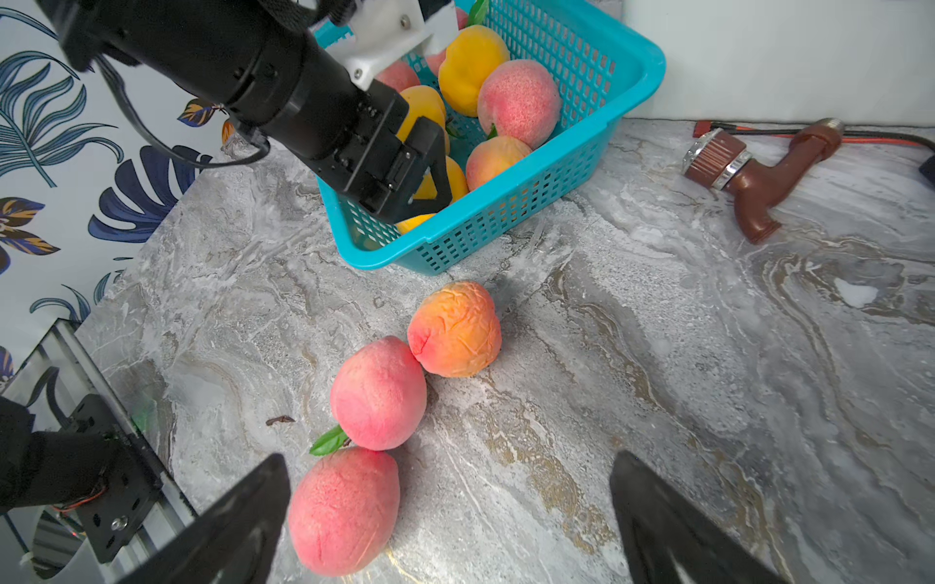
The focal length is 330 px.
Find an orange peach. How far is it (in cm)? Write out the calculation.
Location: (498, 153)
Endpoints: (465, 175), (518, 139)
Size in pixels = √((518 − 465)² + (175 − 139)²) = 64 px
Actual size ≈ 5.4 cm
Distance = focal length × actual size / size in pixels = 330 × 5.4 / 64 = 27.8 cm
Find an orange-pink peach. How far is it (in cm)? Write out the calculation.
Location: (378, 390)
Endpoints: (352, 356), (409, 436)
Size in pixels = √((409 − 352)² + (436 − 356)²) = 98 px
Actual size ≈ 6.8 cm
Distance = focal length × actual size / size in pixels = 330 × 6.8 / 98 = 22.9 cm
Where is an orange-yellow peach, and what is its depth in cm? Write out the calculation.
Location: (456, 339)
Endpoints: (410, 345), (497, 318)
Size in pixels = √((497 − 410)² + (345 − 318)²) = 91 px
Actual size ≈ 6.8 cm
Distance = focal length × actual size / size in pixels = 330 × 6.8 / 91 = 24.7 cm
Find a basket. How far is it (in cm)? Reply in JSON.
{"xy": [605, 65], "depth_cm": 25.9}
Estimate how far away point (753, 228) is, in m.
0.244
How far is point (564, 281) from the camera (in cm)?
29.0
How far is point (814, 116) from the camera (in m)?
0.262
